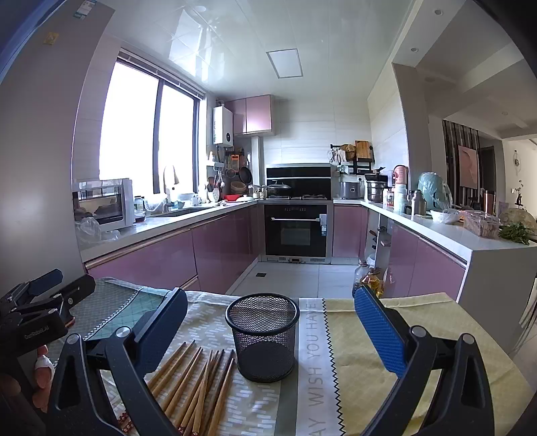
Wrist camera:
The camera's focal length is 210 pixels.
**Question:** In a depth map coloured red for near and blue for far, would the oven near (297,229) be redder than the chopstick near (221,403)?
[1] no
[2] yes
**Answer:** 1

**Question:** Someone ordered these by distance from the lens, farthest first: the chopstick near (221,403), then the oven near (297,229). Is that wrong or correct?
[1] correct
[2] wrong
**Answer:** 2

**Question:** Drag the yellow cloth near (364,380) horizontally toward the nearest side edge of the frame. Which of its sides is at the front, left or right?
[1] left
[2] right
**Answer:** 2

**Question:** If the photo were flipped upside down, which of the oven near (297,229) or the chopstick near (221,403) would end up nearer the bottom edge?
[1] the oven
[2] the chopstick
**Answer:** 1

